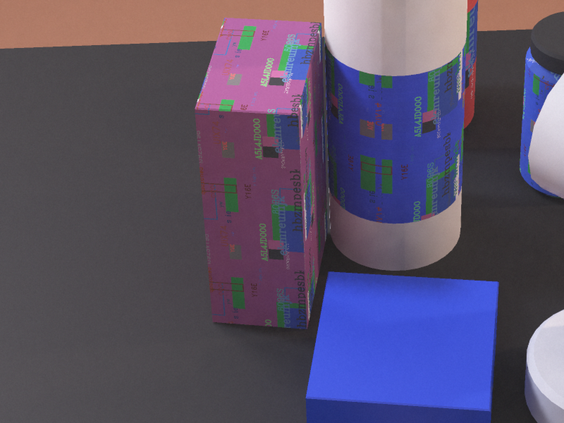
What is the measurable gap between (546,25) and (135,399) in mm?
367

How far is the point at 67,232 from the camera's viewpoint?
1.23 m

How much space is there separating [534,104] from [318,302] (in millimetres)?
197

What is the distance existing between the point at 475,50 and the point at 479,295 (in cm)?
25.0

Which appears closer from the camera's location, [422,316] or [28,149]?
[422,316]

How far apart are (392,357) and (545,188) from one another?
13.6cm

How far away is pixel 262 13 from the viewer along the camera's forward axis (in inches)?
109.94

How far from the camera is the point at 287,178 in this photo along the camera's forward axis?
1.07 meters

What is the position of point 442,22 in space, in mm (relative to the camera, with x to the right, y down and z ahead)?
(96, -112, 1078)

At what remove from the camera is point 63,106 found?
4.427 feet

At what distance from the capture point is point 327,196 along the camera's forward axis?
1.25m

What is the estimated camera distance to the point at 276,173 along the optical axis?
1.07 metres

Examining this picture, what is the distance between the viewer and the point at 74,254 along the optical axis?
1214 millimetres

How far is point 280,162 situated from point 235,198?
41 mm

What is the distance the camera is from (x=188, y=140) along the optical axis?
1310mm

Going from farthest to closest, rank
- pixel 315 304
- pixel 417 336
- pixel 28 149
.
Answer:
pixel 28 149 > pixel 315 304 > pixel 417 336

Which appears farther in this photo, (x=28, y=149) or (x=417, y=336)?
(x=28, y=149)

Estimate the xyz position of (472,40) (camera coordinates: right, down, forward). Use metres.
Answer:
(0.133, -0.119, 1.259)

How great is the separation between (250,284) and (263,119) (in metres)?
0.13

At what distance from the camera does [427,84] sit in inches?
43.32

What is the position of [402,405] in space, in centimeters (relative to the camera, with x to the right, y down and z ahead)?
(6.8, 10.9, 101.8)

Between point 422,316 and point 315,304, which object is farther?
point 315,304

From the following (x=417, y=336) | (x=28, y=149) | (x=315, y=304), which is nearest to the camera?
(x=417, y=336)
